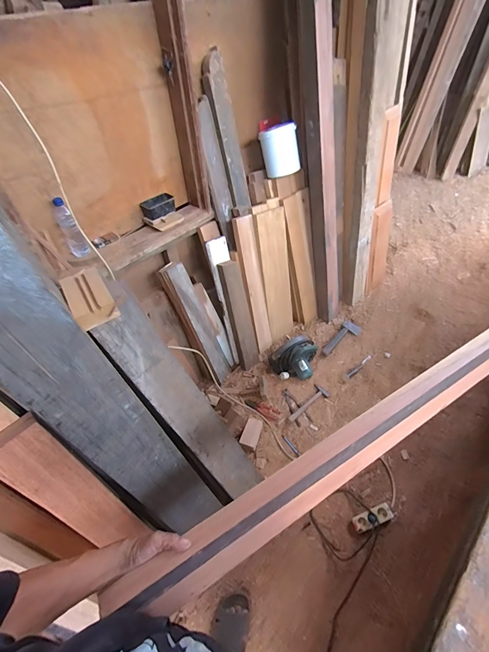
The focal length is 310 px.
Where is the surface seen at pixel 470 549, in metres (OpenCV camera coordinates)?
(0.520, 0.514, 0.714)

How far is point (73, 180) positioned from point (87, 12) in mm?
499

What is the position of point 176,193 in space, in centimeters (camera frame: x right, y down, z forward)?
(-32.5, -63.3, 148.6)

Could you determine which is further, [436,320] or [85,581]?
[436,320]

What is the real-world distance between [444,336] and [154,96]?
1908mm

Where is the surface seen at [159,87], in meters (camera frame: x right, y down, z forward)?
(-0.322, -0.906, 1.182)

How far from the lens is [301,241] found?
177.9cm

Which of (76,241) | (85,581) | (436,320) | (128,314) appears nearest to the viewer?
(85,581)

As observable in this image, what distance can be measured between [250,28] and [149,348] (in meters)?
1.429

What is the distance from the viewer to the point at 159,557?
0.541 meters

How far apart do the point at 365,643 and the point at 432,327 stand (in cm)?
155.0

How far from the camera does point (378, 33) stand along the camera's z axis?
121.7 cm

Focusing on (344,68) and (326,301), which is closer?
(344,68)

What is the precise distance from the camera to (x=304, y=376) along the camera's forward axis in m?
1.669

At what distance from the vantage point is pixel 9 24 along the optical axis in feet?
2.800

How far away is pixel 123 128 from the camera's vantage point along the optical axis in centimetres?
116.7

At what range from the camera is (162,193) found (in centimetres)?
142.2

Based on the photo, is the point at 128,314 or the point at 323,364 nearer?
the point at 128,314

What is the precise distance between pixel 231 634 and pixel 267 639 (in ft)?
0.420

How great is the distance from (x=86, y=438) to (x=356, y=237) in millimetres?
1667

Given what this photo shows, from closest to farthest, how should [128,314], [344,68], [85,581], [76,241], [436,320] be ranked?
[85,581]
[128,314]
[76,241]
[344,68]
[436,320]

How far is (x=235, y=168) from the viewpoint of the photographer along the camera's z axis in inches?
58.73

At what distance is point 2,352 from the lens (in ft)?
1.615
